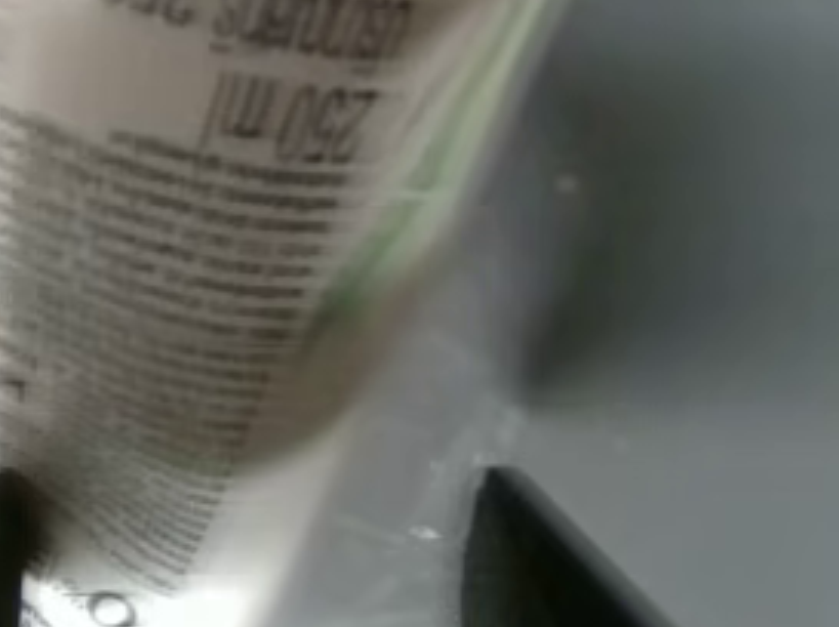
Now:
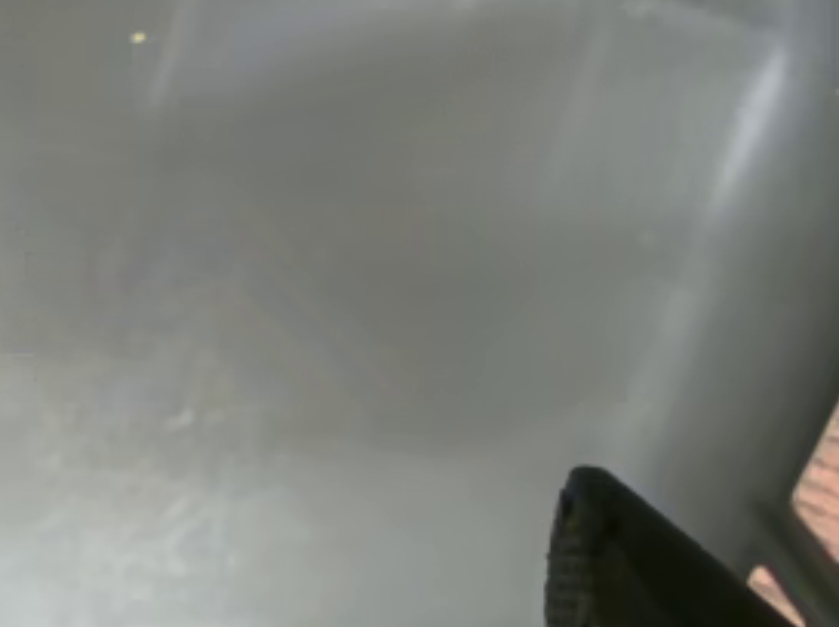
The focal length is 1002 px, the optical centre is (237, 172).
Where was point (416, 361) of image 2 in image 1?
out of view
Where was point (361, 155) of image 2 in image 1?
out of view
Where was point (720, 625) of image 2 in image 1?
on the gripper
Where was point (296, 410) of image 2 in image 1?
out of view
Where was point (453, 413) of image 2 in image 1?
out of view
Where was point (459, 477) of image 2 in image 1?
out of view
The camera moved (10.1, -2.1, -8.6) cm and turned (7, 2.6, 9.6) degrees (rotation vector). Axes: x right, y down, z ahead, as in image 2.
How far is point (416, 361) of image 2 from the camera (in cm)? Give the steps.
Match in image 1: out of view, so can't triangulate
Estimated depth ≈ 16.2 cm
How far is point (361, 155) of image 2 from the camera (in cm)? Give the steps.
Match in image 1: out of view, so can't triangulate
Estimated depth ≈ 15.4 cm
